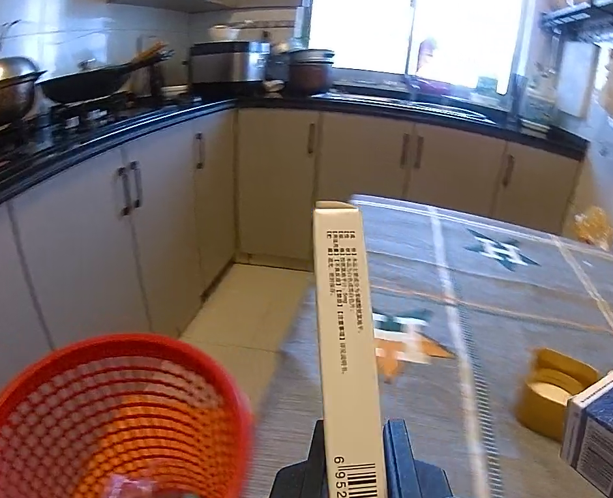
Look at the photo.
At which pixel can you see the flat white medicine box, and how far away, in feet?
column 347, row 364, 0.3 feet
